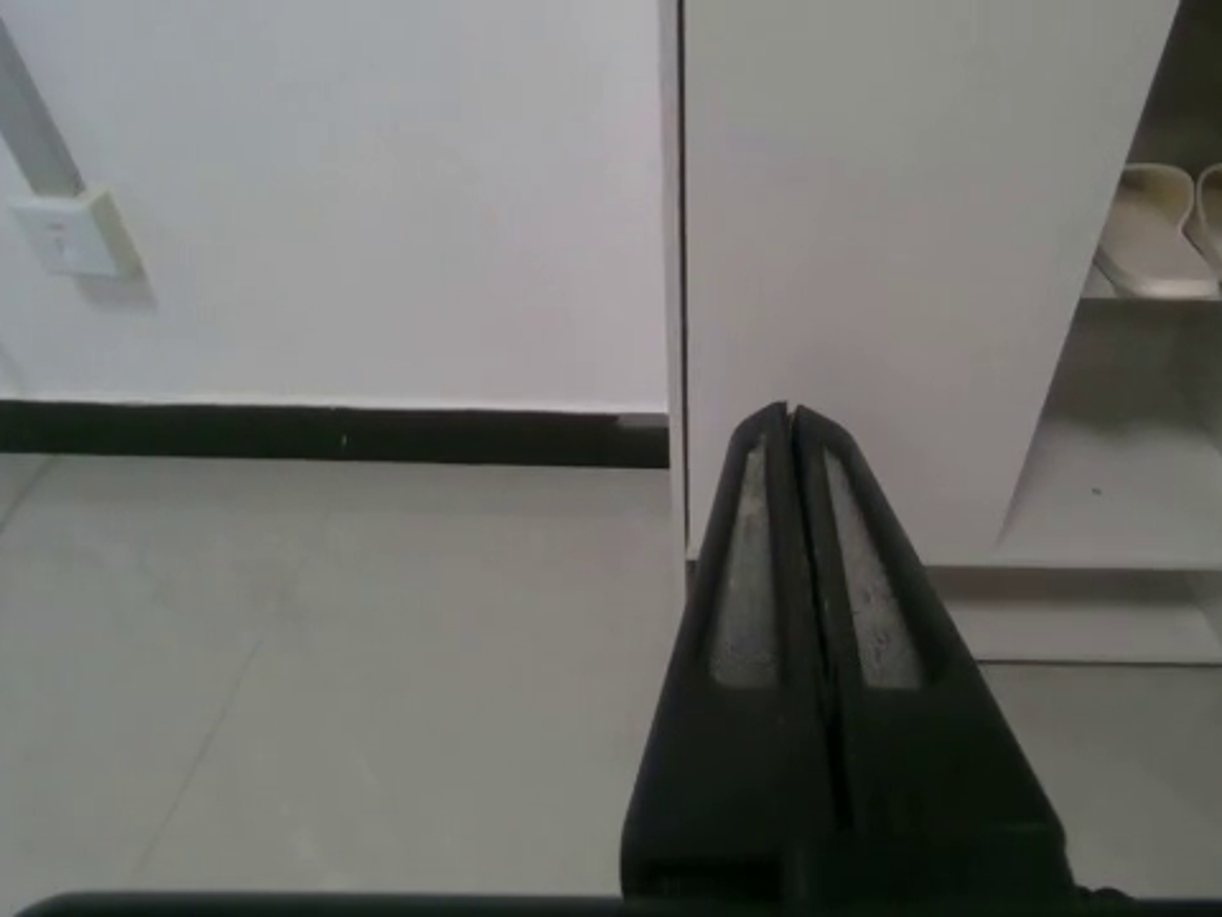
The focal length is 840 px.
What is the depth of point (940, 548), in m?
0.648
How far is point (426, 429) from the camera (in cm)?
89.7
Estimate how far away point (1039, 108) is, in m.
0.431
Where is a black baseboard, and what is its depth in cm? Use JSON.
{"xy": [294, 436], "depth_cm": 90.2}
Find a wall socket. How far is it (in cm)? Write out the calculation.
Location: (67, 235)
Endpoints: (71, 196), (82, 277)
Span in pixels = √((82 − 71)² + (277 − 196)²) = 82 px
Real span ≈ 7.4 cm
Distance from the camera = focal length × real span ÷ span in pixels = 840 × 7.4 ÷ 82 = 75.8 cm
